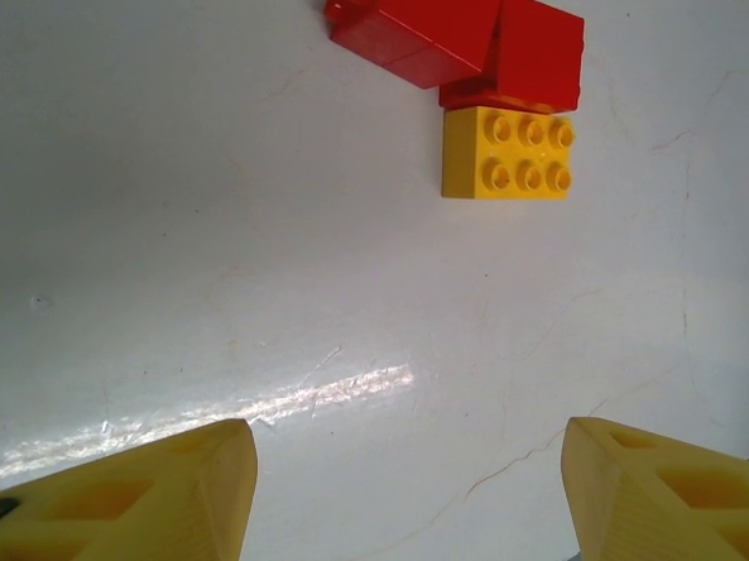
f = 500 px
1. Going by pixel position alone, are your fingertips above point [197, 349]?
no
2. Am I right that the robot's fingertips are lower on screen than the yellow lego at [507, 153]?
yes
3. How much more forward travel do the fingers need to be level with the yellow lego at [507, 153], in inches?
4.1
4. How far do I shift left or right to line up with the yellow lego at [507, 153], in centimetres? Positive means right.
+3.5
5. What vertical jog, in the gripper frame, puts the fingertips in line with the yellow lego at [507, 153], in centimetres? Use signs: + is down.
-3.0
